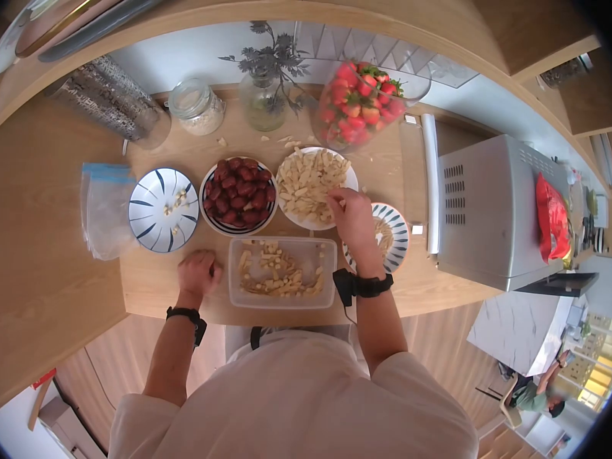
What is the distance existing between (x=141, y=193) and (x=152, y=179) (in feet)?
0.148

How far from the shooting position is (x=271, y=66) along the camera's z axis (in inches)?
11.45

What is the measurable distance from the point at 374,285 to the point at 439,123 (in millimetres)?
508

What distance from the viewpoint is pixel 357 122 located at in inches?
14.82

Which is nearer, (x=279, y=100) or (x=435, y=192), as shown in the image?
(x=279, y=100)

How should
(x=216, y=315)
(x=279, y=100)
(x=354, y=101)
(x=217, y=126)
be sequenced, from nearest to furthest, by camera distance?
(x=279, y=100)
(x=354, y=101)
(x=217, y=126)
(x=216, y=315)

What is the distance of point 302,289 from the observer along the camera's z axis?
1.801 ft

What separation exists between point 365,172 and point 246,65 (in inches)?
15.08

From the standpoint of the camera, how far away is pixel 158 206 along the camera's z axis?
0.496 m

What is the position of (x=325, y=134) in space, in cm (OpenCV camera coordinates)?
(4.8, -22.0, 51.2)

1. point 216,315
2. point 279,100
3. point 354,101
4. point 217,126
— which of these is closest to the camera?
point 279,100

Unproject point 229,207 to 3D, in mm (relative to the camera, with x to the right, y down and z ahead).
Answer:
(-163, -46, 480)

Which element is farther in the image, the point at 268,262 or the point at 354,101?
the point at 268,262

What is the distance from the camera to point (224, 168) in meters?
0.466

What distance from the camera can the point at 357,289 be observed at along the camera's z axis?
0.403m

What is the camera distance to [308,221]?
1.733 feet

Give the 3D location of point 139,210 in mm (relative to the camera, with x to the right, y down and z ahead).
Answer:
(-412, -48, 476)

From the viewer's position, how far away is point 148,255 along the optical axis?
1.669 ft

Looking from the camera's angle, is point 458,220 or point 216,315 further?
point 216,315

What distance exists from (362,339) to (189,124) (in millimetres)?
578

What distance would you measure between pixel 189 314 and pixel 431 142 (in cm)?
74.5

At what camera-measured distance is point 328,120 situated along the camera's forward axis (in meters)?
0.441

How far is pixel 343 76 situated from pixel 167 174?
1.476 feet
